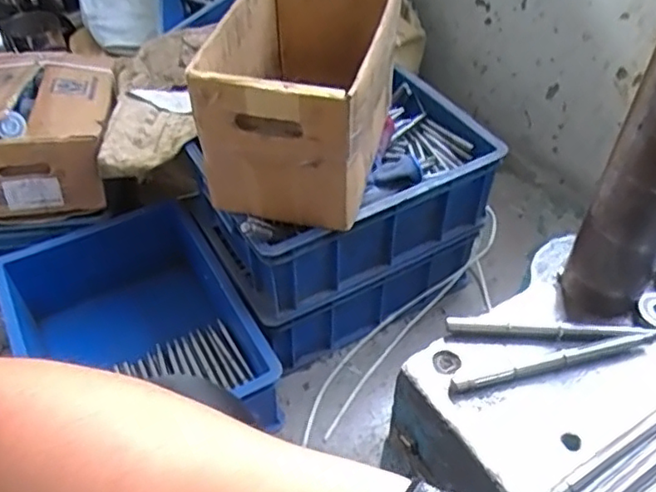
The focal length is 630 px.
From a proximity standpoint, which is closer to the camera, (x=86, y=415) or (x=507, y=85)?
(x=86, y=415)

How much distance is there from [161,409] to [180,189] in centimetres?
73.6

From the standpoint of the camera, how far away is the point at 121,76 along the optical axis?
1076 mm

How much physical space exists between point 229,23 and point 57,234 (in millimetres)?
460

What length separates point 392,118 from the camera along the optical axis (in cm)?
102.3

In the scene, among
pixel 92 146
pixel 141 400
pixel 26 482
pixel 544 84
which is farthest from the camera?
pixel 544 84

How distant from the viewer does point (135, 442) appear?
1.008 feet

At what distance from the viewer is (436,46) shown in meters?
1.459

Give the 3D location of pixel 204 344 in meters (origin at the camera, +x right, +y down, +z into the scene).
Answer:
(-0.181, 0.144, 0.921)

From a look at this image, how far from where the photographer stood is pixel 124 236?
102.4cm

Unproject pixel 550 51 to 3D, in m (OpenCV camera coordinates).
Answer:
(0.420, -0.367, 1.172)

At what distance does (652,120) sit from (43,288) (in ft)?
3.102

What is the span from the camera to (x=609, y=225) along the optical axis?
0.455m

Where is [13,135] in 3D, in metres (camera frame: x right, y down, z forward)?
(-0.461, -0.163, 0.931)

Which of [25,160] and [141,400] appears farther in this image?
[25,160]

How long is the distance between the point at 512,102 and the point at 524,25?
16.0 centimetres

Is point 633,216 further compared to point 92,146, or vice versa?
point 92,146

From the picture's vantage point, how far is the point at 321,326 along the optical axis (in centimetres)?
94.1

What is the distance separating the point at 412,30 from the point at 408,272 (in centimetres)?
61.1

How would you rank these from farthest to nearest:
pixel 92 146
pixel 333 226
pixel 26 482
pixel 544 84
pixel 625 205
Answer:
pixel 544 84
pixel 92 146
pixel 333 226
pixel 625 205
pixel 26 482

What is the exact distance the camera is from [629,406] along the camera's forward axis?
445mm

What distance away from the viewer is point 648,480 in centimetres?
39.6

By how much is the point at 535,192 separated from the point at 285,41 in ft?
1.971
